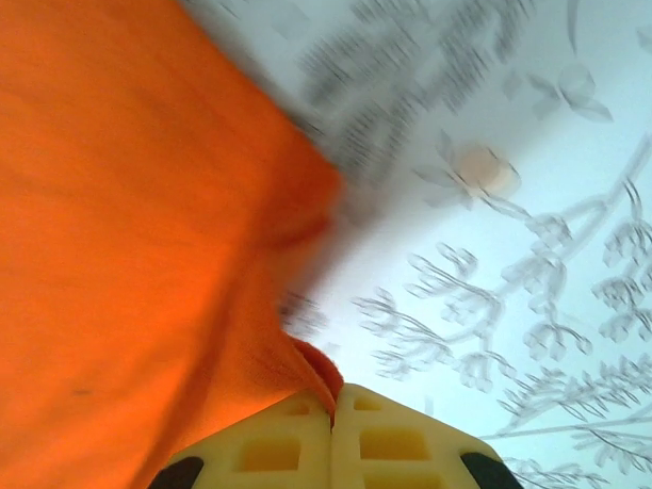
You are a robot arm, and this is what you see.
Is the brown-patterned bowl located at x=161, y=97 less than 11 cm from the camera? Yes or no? I don't see a brown-patterned bowl.
